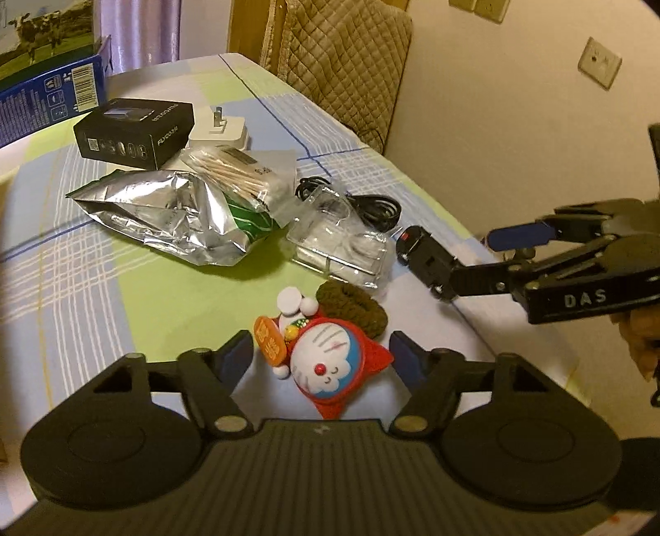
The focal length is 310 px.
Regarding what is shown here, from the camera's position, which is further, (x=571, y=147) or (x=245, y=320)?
(x=571, y=147)

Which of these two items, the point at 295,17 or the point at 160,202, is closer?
the point at 160,202

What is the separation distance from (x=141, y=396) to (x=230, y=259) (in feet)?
0.441

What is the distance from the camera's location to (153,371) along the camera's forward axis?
0.079 metres

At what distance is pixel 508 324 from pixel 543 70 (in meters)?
0.604

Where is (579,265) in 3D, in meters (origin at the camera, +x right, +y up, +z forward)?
(0.123, -0.002, 0.108)

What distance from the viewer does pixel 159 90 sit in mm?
393

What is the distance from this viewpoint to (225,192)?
0.673 feet

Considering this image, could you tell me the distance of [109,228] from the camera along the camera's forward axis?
198mm

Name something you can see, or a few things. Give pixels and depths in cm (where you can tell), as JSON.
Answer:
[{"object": "brown hair tie", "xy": [353, 303]}, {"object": "black box", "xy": [134, 132], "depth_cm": 23.9}, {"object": "red cat toy", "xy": [330, 366], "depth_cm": 13.9}, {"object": "table", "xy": [83, 264], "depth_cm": 19.1}, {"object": "white plug", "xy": [218, 132], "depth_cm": 27.8}, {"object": "clear plastic case", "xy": [342, 251]}]

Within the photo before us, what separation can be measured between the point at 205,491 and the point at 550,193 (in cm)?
76.1

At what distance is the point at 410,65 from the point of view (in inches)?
28.97

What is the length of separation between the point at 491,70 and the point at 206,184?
71.6 centimetres

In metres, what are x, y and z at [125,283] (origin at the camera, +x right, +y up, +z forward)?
(-0.142, -0.016, 0.190)

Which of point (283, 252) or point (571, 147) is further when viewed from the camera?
point (571, 147)

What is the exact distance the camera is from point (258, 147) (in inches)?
12.64

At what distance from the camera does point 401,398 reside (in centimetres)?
17.5

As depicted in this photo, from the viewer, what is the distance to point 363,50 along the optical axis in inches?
25.57
